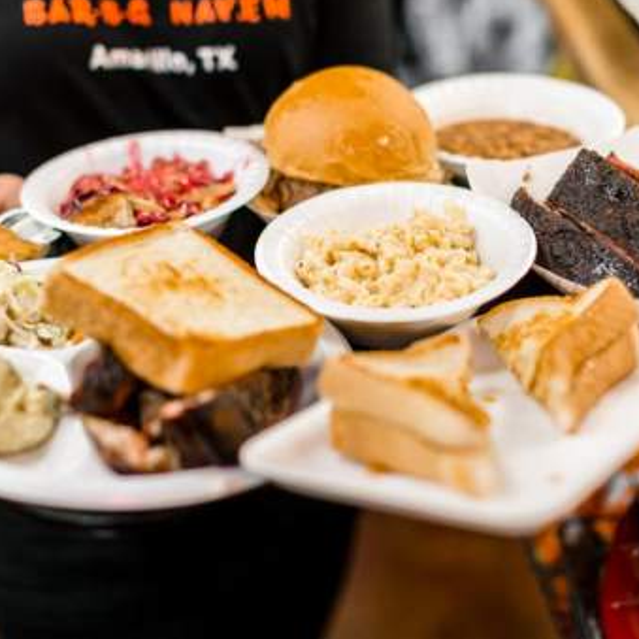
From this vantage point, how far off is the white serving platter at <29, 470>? 31.5 in
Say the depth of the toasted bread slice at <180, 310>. 32.5 in
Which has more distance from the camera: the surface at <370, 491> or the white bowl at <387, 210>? the white bowl at <387, 210>
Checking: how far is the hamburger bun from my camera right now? 38.9 in
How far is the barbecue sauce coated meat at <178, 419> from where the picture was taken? 31.0 in
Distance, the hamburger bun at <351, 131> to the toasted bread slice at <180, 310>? 8.3 in
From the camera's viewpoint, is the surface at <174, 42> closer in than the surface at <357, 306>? no
